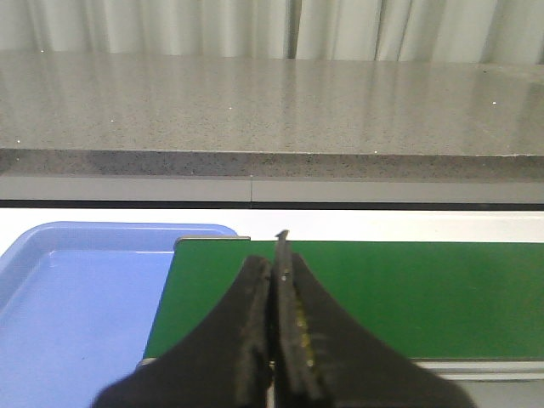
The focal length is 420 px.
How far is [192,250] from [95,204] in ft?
0.88

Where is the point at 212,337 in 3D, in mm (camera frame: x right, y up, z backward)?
(-11, -27, -75)

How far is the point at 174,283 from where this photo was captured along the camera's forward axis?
0.39m

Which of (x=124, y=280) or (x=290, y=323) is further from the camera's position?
(x=124, y=280)

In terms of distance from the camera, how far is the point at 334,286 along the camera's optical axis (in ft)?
1.26

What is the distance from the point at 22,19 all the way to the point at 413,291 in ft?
3.78

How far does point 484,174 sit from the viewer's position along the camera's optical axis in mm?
596

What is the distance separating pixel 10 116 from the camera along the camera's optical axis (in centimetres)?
67.9

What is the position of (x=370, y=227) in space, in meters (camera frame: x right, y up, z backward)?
(0.137, -0.060, -0.589)

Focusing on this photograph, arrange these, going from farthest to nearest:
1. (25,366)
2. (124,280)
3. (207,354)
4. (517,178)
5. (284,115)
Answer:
(284,115) > (517,178) > (124,280) > (25,366) > (207,354)

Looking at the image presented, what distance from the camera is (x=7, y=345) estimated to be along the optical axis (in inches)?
15.58

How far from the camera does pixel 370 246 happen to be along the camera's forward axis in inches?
17.24

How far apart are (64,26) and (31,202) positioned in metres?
0.64

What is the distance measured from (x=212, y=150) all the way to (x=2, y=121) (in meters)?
0.34

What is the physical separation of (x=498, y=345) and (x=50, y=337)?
0.40m

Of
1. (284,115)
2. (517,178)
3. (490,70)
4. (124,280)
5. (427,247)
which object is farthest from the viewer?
(490,70)

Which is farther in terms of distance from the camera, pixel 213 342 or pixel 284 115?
pixel 284 115

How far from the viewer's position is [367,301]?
367 millimetres

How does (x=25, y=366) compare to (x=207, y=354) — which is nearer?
(x=207, y=354)

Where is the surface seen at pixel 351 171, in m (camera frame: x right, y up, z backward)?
(0.113, 0.020, -0.598)

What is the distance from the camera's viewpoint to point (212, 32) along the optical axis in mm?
1092

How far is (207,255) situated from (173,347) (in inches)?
13.97

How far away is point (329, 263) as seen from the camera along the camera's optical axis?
1.353ft
